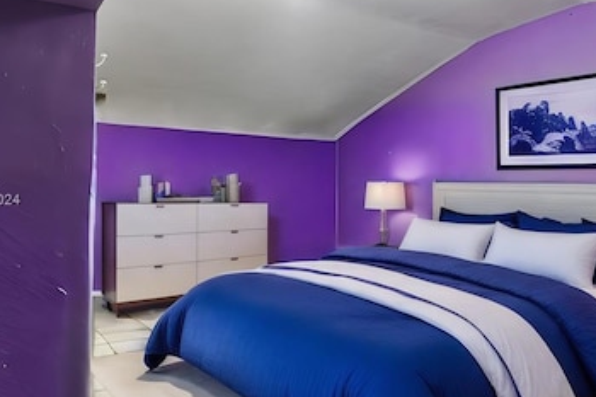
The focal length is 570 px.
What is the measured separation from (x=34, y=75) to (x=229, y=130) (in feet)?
13.3

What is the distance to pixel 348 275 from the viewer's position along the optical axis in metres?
3.05

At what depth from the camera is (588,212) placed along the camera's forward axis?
360cm

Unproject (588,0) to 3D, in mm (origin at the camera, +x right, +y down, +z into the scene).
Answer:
(1876, -1275, 3516)

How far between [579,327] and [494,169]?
2091 millimetres

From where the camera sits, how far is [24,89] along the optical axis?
129cm

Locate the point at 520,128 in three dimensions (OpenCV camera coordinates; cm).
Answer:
(166, -52, 410)

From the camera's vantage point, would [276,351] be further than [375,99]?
No

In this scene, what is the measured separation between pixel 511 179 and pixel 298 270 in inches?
75.0

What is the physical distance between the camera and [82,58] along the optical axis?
1.35m

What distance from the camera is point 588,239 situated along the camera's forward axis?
9.97ft

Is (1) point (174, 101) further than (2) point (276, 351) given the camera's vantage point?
Yes

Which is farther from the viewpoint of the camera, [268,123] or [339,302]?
[268,123]

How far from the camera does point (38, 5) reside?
51.3 inches

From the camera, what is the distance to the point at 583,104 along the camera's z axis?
370cm

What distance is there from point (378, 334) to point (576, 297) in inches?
43.4

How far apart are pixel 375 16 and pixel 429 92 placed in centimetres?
129

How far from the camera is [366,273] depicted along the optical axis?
306cm

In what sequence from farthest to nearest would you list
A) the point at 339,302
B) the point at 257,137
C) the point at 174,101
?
the point at 257,137 → the point at 174,101 → the point at 339,302

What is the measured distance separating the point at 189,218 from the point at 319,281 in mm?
2107

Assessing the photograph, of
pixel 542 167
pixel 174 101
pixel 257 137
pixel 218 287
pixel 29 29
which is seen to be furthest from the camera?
pixel 257 137

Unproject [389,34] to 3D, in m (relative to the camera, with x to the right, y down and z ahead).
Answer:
(0.67, -1.19, 4.10)

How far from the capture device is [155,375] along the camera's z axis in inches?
127
